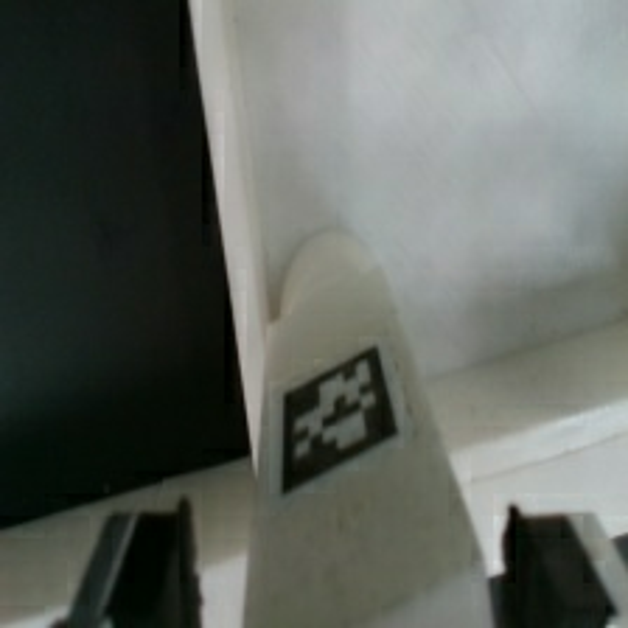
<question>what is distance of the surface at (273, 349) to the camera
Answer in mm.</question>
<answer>108 millimeters</answer>
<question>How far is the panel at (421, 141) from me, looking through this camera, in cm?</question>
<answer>13.6 centimeters</answer>
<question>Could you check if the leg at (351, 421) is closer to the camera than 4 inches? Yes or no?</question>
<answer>yes</answer>
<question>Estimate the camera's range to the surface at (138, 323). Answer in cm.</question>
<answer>14.3 centimeters</answer>
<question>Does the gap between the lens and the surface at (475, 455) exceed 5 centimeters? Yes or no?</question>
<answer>yes</answer>
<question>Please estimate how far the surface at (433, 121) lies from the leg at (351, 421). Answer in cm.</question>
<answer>7.6 centimeters</answer>
